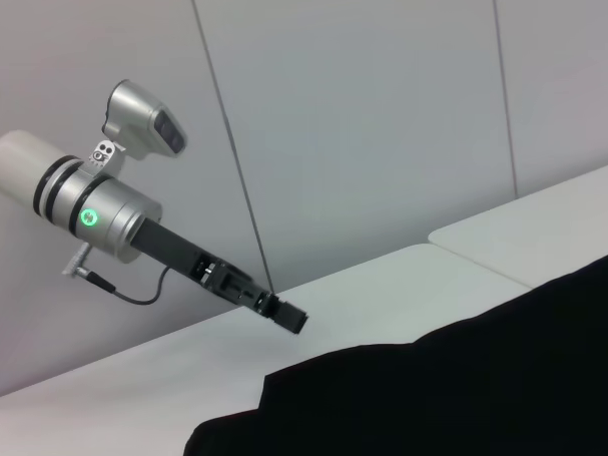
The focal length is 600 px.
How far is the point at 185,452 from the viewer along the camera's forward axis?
510 mm

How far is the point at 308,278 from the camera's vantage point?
2.842ft

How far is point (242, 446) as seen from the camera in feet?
1.64

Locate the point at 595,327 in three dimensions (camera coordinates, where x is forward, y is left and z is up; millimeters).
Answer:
(549, -261, -89)

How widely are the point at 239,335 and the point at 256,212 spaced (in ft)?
0.60

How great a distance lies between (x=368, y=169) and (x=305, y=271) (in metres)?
0.17

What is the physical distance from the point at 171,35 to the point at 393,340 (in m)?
0.43

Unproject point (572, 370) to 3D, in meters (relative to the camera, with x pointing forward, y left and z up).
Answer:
(0.500, -0.219, -0.116)

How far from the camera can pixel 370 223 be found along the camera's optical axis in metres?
0.88

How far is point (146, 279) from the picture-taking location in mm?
791

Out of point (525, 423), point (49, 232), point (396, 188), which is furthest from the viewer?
point (396, 188)

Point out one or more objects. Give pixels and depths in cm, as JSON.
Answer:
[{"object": "grey panelled wall", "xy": [378, 117], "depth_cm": 83.3}]

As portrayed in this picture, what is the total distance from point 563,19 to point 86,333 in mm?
786

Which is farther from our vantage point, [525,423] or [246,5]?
[246,5]

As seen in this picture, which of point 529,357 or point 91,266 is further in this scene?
point 91,266

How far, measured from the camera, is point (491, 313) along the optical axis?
615 millimetres

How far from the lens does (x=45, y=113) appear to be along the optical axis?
2.316 ft

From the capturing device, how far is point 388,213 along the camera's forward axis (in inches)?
34.64
